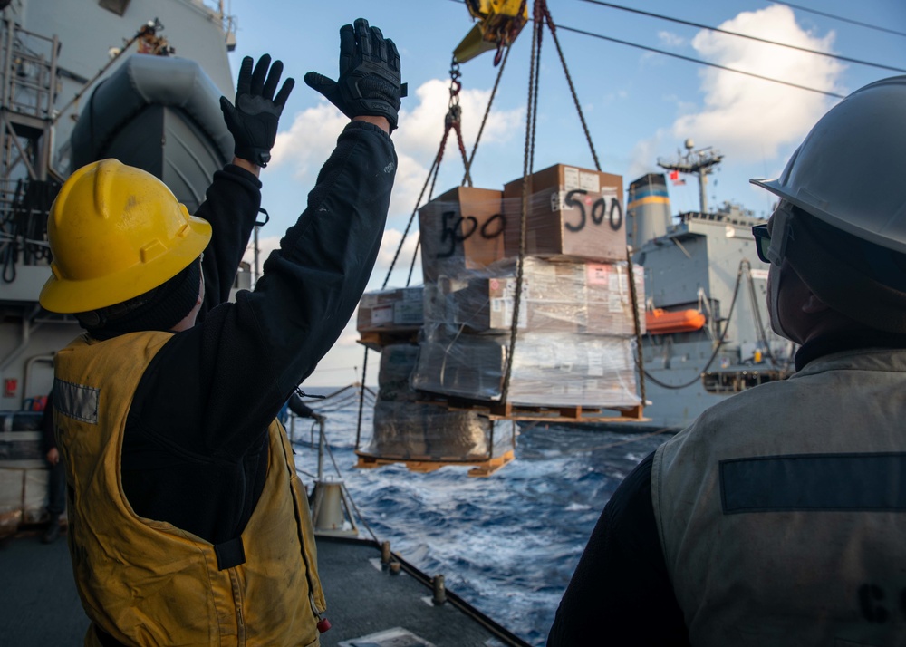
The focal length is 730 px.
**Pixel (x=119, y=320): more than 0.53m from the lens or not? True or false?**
True

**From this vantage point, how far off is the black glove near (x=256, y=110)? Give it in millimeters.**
1516mm

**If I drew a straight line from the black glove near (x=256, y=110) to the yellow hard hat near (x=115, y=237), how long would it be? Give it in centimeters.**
47.3cm

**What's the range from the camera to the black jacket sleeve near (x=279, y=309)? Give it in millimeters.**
1041mm

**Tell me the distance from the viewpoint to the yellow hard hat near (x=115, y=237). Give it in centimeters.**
118.2cm

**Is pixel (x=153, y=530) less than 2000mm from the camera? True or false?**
True

